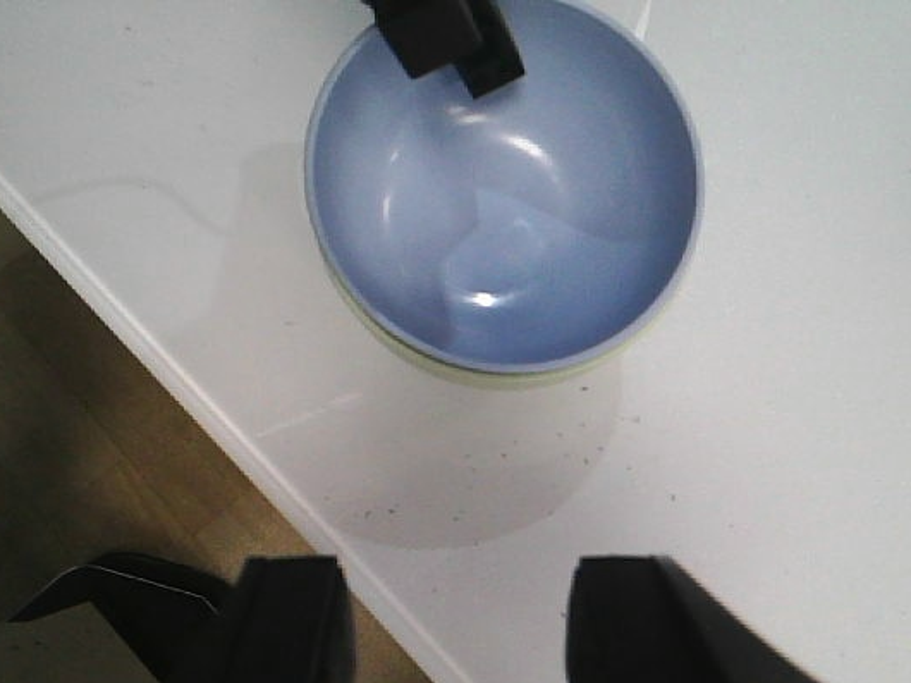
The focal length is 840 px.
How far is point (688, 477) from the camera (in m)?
0.33
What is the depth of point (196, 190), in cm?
36.8
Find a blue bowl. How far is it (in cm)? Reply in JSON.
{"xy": [507, 227], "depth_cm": 34.0}
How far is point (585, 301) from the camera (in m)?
0.32
